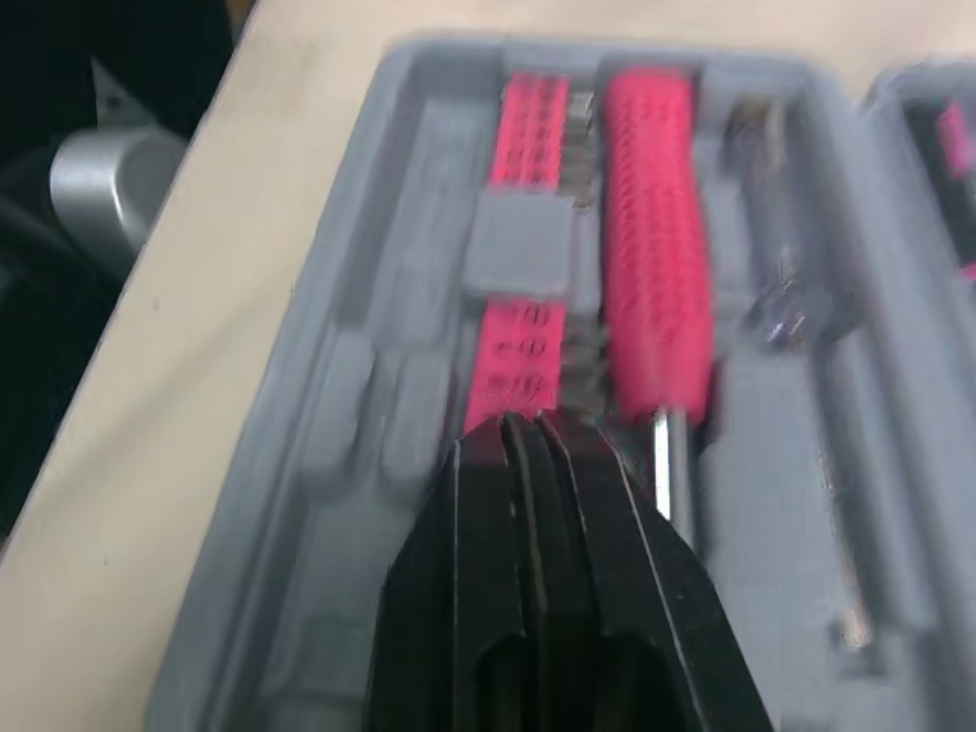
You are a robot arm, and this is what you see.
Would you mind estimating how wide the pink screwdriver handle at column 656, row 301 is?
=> approx. 2.1 cm
